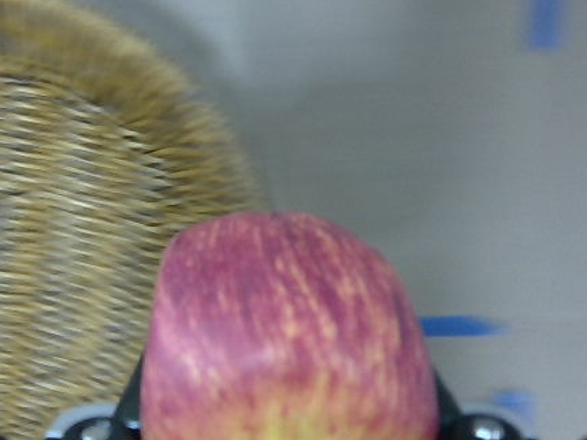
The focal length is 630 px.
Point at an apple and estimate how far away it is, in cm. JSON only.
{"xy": [288, 380], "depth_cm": 10.7}
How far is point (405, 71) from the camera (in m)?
0.268
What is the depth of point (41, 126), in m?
0.278
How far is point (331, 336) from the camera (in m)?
0.111
